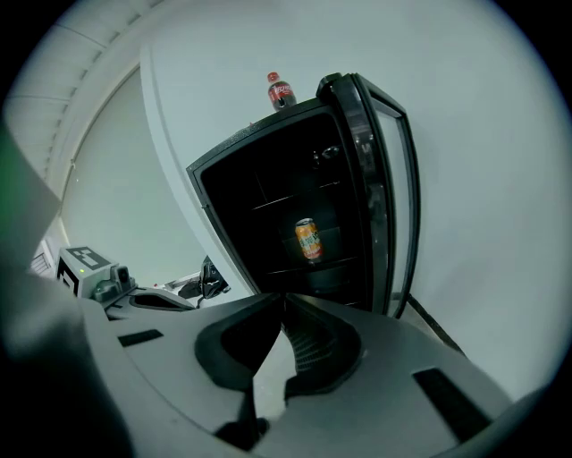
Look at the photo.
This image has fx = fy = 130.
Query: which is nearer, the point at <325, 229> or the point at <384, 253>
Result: The point at <384, 253>
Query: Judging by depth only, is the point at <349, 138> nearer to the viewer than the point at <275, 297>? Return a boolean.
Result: False
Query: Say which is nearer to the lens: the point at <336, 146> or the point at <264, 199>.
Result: The point at <336, 146>
